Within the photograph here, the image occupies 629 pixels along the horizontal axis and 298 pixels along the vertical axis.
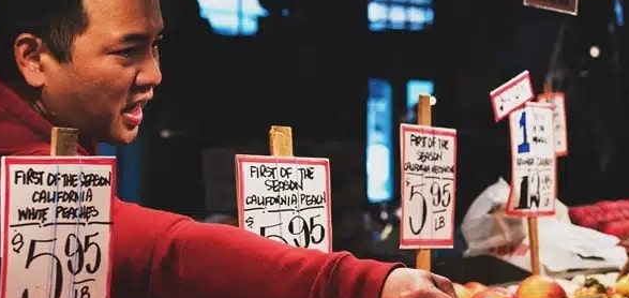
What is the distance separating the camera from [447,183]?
3.16m

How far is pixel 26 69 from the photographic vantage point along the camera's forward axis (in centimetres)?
274

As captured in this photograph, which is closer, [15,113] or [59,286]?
[59,286]

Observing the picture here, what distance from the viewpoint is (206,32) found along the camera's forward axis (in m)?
7.04

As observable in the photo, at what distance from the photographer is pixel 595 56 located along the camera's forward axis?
8.31 meters

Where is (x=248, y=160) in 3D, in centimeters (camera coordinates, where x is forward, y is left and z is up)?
(260, 15, -3)

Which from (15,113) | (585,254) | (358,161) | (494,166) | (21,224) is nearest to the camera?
(21,224)

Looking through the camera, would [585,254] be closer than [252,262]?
No

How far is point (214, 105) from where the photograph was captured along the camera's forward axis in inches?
282

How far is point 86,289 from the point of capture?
2.21 metres

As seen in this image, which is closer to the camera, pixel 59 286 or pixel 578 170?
pixel 59 286

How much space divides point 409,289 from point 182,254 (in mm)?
522

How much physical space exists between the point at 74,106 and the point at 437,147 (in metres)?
0.96

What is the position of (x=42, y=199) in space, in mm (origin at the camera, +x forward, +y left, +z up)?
(2098, 482, -90)

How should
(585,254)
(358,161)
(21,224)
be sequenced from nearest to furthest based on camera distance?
(21,224), (585,254), (358,161)

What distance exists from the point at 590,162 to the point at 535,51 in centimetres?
182

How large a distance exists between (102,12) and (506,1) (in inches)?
268

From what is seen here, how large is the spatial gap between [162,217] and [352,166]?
13.1 feet

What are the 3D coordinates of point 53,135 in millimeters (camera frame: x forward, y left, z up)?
(2142, 471, 24)

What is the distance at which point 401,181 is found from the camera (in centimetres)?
300

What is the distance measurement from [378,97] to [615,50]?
230 centimetres

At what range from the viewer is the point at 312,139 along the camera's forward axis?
25.4 ft

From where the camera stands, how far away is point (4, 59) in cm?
278
